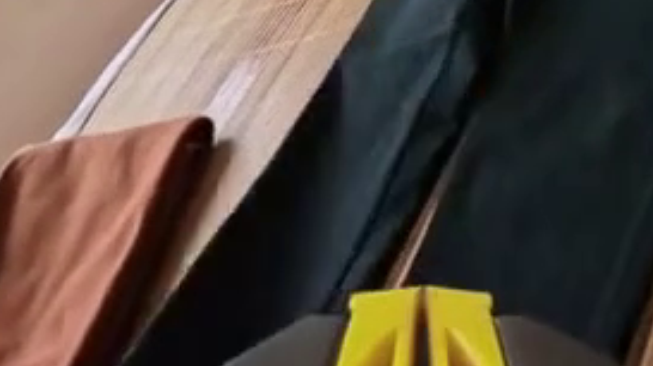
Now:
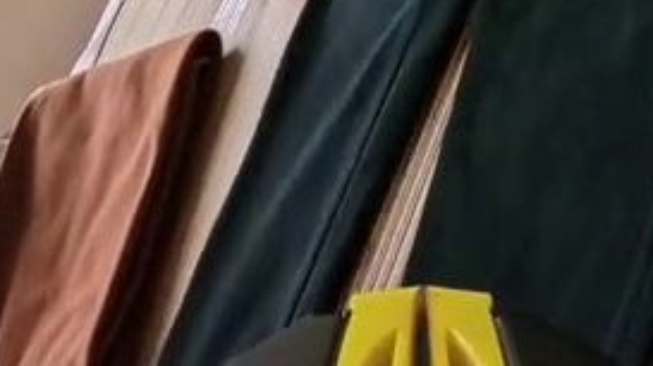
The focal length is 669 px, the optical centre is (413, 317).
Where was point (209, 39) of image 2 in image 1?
[203, 125]
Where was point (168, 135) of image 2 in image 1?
[153, 211]
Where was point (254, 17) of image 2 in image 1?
[249, 112]
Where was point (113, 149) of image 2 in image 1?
[95, 216]
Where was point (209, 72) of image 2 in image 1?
[199, 157]
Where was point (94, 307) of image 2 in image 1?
[59, 365]
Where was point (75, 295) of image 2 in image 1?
[39, 351]
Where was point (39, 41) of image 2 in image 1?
[22, 105]
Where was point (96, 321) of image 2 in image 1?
out of view
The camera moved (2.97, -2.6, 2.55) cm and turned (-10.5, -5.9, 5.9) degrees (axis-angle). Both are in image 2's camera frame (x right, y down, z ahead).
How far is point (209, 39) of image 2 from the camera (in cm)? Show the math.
Match in image 1: (203, 125)
Lens distortion: too large to triangulate
Estimated depth ≈ 71.8 cm
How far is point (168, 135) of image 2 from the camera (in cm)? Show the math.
Match in image 1: (153, 211)
Lens distortion: too large to triangulate
Estimated depth ≈ 66.7 cm
